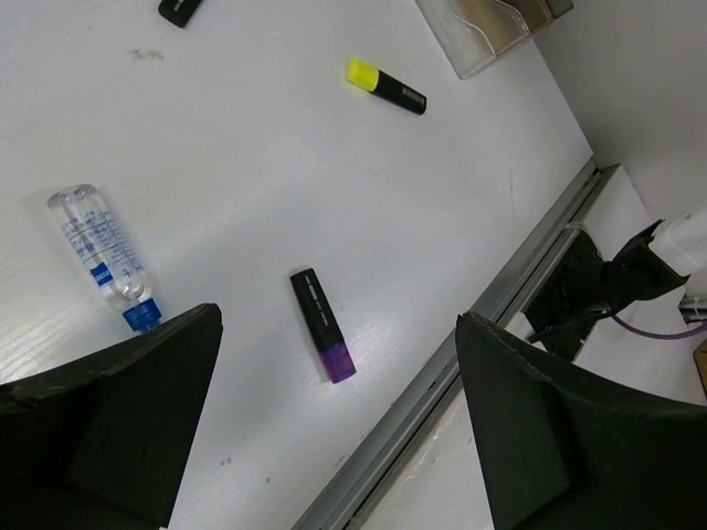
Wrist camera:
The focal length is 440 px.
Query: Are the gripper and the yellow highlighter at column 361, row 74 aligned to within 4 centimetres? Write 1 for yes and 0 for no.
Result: 0
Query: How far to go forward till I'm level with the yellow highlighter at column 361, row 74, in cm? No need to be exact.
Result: 37 centimetres
